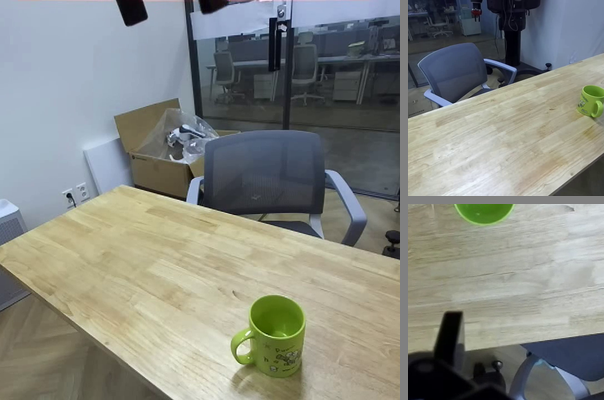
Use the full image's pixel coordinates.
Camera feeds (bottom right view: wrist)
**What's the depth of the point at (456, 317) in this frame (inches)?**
~6.1 inches

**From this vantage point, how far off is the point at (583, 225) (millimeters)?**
~685 millimeters

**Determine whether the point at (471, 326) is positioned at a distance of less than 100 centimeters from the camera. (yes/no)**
Yes

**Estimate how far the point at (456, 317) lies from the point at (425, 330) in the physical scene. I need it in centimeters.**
~67.0 centimeters

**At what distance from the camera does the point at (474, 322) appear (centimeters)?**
~80.1 centimeters

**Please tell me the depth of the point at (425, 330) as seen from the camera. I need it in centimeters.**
~80.7 centimeters

